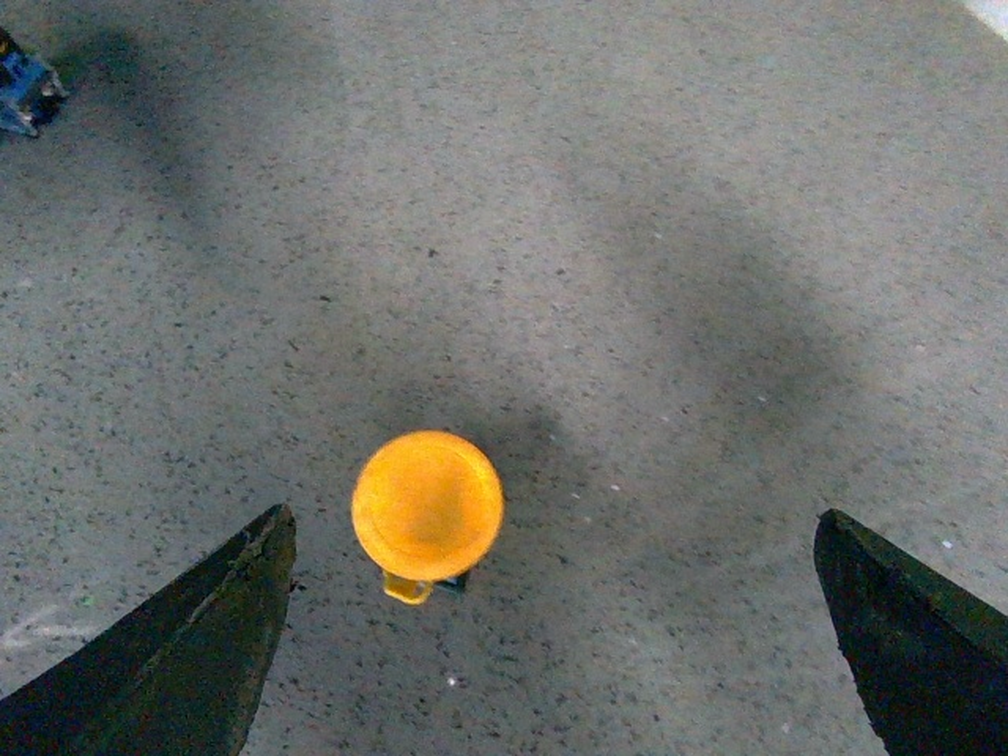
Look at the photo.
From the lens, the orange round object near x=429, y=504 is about 149 mm away.
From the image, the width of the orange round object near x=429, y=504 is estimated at 35 mm.
